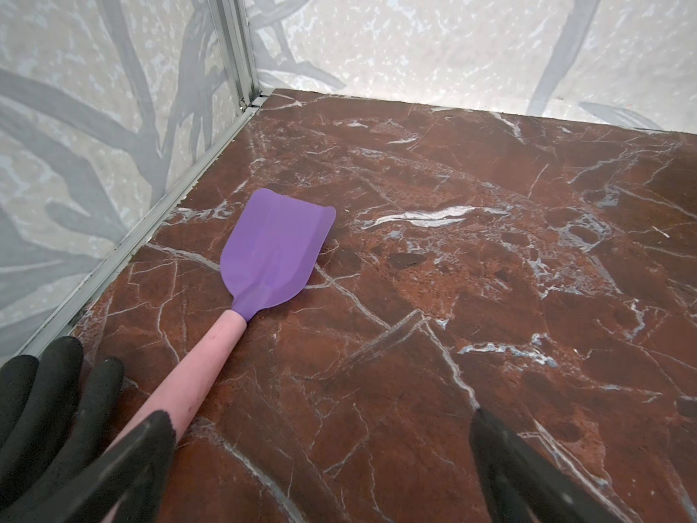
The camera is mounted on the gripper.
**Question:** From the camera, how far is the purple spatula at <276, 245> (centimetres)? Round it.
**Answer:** 21 centimeters

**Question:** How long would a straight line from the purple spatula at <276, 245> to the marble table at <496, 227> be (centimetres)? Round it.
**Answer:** 18 centimeters

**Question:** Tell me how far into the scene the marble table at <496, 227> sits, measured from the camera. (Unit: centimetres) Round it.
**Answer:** 25 centimeters

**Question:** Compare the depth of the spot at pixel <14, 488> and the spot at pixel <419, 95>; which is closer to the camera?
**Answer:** the spot at pixel <14, 488>

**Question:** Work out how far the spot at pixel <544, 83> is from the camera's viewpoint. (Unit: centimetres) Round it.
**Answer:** 36 centimeters

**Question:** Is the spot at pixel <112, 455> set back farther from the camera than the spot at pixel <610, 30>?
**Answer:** no

